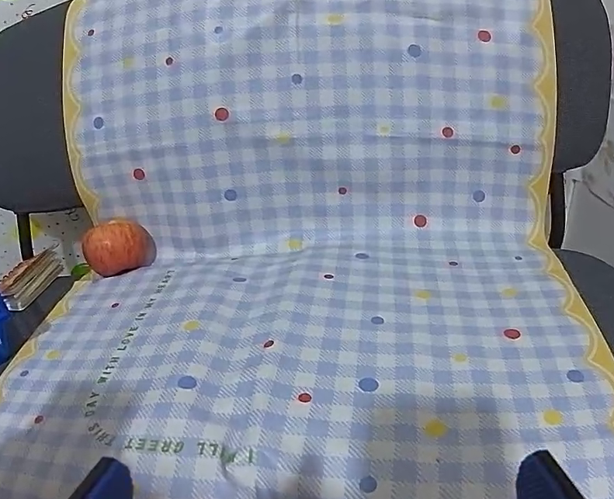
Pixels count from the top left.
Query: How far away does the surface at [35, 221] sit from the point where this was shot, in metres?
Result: 0.69 metres.
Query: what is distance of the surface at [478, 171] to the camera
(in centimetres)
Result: 53 centimetres.
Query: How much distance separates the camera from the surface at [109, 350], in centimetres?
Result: 41 centimetres.
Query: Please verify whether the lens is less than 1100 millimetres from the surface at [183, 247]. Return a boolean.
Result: True
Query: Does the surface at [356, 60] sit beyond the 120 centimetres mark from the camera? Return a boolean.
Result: False
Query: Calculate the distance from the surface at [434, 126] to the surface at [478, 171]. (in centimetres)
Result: 7 centimetres.
